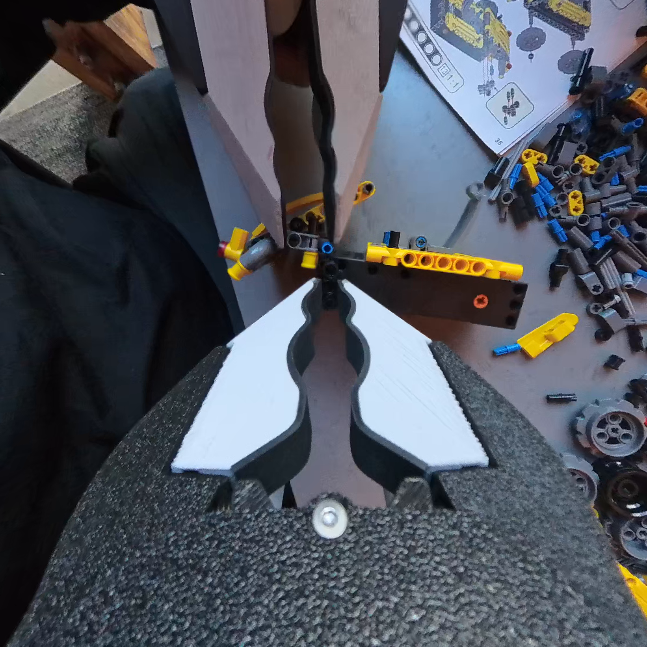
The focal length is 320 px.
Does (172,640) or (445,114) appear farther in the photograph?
(445,114)

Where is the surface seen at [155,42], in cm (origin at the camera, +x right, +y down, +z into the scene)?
(-48.9, -82.2, 92.1)

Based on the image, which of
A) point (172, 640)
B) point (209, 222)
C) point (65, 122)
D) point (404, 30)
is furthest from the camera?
point (65, 122)

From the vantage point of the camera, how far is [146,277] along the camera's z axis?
263 millimetres

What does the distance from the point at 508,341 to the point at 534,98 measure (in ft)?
0.506

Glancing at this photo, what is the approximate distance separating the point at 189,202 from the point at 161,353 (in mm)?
163

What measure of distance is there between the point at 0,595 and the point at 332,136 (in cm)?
28.4

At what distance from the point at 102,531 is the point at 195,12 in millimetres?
148

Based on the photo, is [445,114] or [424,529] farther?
[445,114]

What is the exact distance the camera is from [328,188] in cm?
14.0

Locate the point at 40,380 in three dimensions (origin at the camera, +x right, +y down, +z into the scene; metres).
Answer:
(-0.160, 0.032, 0.186)

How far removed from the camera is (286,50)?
150mm

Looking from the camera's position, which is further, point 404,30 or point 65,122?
point 65,122

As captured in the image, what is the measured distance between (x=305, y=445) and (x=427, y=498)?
2.9cm

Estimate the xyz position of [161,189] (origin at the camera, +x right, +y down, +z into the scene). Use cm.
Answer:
(-16.8, -14.1, 33.4)

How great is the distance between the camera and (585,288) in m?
0.199

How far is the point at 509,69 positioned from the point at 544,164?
0.064m

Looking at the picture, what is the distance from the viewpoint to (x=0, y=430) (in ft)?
0.539

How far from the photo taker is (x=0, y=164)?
0.744 feet

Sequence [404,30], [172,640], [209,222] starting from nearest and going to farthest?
1. [172,640]
2. [404,30]
3. [209,222]

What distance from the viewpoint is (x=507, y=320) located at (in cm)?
16.2

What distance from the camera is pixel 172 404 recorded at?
7.8 centimetres

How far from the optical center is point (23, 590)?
19.0 cm
